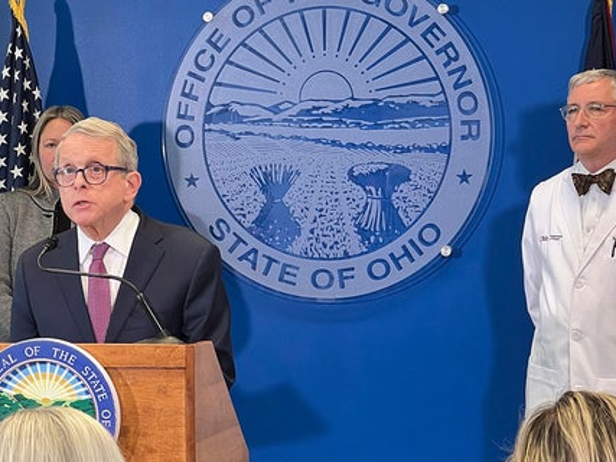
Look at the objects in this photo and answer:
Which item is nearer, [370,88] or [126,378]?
[126,378]

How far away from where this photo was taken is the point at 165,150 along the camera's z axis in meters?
10.2

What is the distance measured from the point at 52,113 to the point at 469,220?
5.86ft

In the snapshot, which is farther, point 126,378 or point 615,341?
point 615,341

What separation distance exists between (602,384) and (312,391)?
202 centimetres

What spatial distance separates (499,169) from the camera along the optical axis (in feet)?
32.8

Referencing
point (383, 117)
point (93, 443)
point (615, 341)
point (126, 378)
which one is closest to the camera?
point (93, 443)

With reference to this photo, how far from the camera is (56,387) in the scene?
17.0ft

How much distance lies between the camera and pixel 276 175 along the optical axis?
399 inches

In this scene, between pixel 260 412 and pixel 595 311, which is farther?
pixel 260 412

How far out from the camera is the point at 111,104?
33.8 feet

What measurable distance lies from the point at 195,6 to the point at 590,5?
1.57m

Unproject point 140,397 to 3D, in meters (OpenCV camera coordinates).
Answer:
(-0.34, 0.34, 5.21)

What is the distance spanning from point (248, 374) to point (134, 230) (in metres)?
3.70

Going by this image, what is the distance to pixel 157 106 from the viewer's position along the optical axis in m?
10.3

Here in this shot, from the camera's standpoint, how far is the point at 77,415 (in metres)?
3.44

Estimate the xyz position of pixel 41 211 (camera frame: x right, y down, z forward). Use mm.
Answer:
(-955, -70, 9225)

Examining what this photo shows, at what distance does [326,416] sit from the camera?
400 inches

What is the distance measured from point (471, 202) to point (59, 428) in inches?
266

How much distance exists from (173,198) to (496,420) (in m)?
1.55

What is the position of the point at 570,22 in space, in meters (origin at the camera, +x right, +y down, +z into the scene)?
(1.01, -0.80, 9.93)

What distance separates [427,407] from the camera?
1008 centimetres

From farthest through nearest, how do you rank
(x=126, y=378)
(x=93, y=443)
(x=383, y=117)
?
(x=383, y=117), (x=126, y=378), (x=93, y=443)
